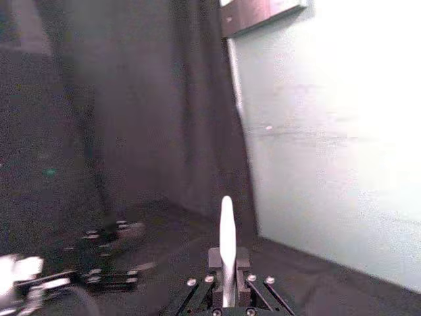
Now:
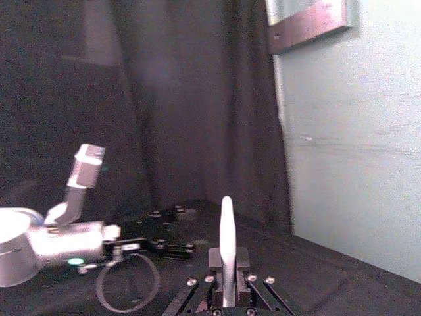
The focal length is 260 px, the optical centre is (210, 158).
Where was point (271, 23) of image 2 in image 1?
[222, 4]
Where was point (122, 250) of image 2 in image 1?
[43, 290]
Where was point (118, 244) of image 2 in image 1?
[38, 283]
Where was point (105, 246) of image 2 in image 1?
[19, 288]
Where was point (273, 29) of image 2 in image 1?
[225, 11]
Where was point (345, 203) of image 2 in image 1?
[308, 192]
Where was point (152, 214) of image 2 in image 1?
[86, 236]
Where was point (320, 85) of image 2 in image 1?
[277, 70]
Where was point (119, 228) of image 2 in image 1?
[41, 261]
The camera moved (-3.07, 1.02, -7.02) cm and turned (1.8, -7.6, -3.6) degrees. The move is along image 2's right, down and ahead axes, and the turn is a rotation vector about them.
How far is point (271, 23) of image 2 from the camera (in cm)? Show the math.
In image 1: (222, 4)
Lens distortion: small
Without the rotation = (222, 4) rotated by (-1.8, 7.6, 3.6) degrees = (266, 14)
Parallax in y = 14 - 23 = -9 px, too small to triangulate
Estimated depth ≈ 85.9 cm
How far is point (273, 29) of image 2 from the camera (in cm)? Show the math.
In image 1: (225, 11)
Lens distortion: small
Without the rotation = (225, 11) rotated by (-1.8, 7.6, 3.6) degrees = (269, 21)
Parallax in y = 21 - 29 = -8 px, too small to triangulate
Estimated depth ≈ 84.1 cm
